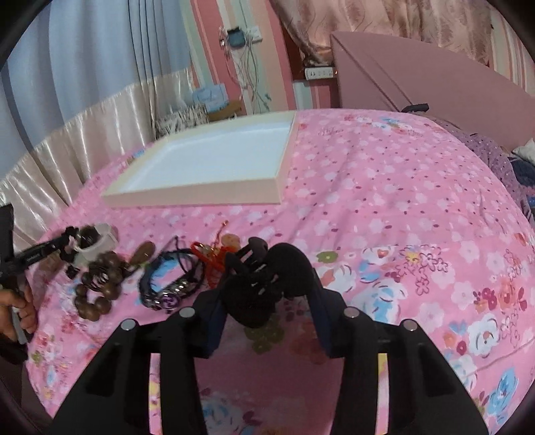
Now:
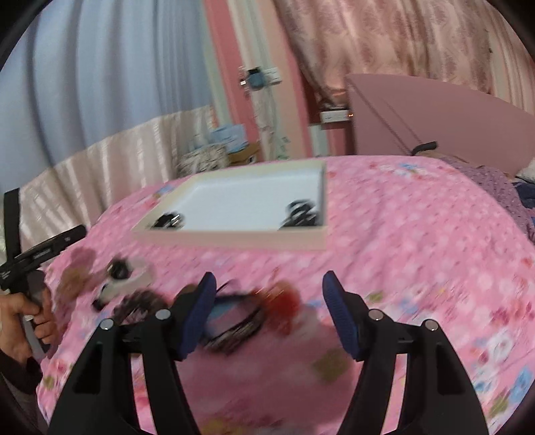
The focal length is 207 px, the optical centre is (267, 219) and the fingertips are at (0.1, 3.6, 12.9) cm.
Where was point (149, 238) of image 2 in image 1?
[116, 202]
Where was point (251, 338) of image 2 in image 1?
[191, 297]
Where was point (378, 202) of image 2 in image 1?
[347, 153]
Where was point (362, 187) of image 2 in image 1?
[333, 138]
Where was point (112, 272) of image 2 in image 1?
[83, 240]
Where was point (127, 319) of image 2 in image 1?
[91, 285]
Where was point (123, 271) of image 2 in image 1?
[91, 237]
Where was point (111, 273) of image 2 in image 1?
[81, 241]
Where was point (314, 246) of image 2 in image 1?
[267, 199]
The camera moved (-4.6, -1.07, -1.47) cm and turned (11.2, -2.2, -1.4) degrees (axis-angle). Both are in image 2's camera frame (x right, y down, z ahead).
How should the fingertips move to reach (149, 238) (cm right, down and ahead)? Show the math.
Match in image 1: (116, 202)
Lens distortion: too large to triangulate
Estimated depth: about 30.6 cm
Right of the camera: about -19.9 cm
Down from the camera: about 3.2 cm
Offset = (right, down, depth) - fingertips = (-19.9, 3.2, 30.6) - (0.1, 3.6, 12.9) = (-20.0, -0.4, 17.7) cm
Between the fingers? no
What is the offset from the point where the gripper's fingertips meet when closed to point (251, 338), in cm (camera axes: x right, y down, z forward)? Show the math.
Match in image 1: (191, 297)
Lens distortion: too large to triangulate
Estimated depth: about 15.4 cm
Right of the camera: about -1.4 cm
Down from the camera: about 10.1 cm
Offset = (right, down, depth) - fingertips = (-1.4, 10.1, 15.4) - (0.1, 3.6, 12.9) = (-1.5, 6.5, 2.5) cm
Between the fingers? no
